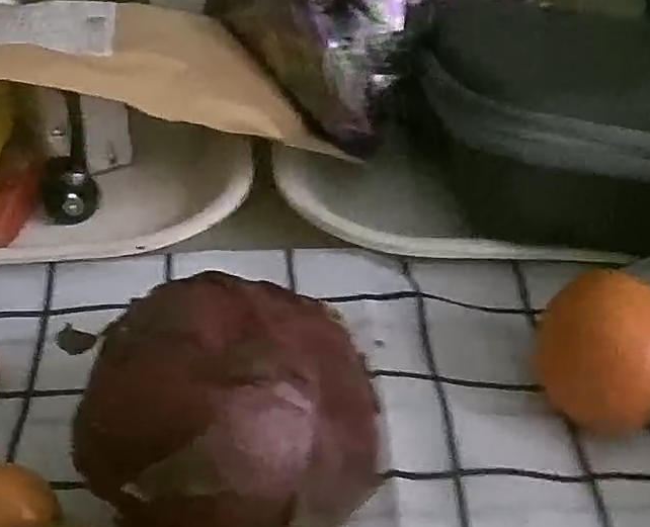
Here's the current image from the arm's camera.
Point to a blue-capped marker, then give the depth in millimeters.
I can't answer that: there isn't a blue-capped marker in the photo.
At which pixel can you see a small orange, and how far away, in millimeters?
column 4, row 506, 181 mm
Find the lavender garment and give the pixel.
I don't see a lavender garment.
